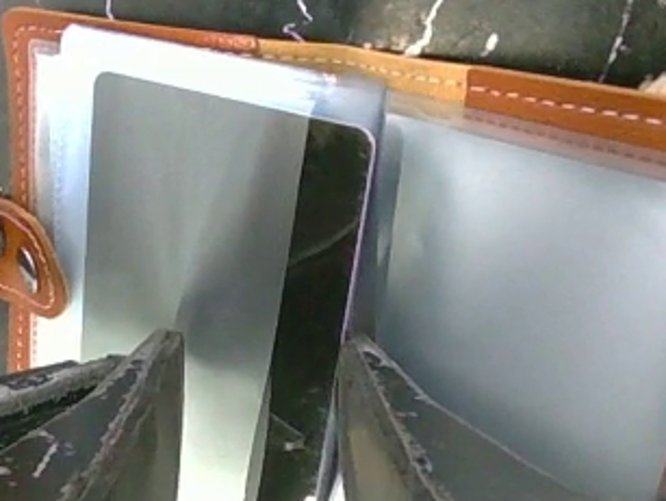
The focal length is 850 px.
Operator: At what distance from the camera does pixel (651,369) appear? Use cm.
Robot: It's roughly 10.9 cm from the lens.
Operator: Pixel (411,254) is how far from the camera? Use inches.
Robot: I'd say 5.2 in.
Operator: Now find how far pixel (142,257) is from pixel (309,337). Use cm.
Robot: It comes to 3.6 cm.
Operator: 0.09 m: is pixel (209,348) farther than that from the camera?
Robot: yes
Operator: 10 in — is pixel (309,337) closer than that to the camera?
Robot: yes
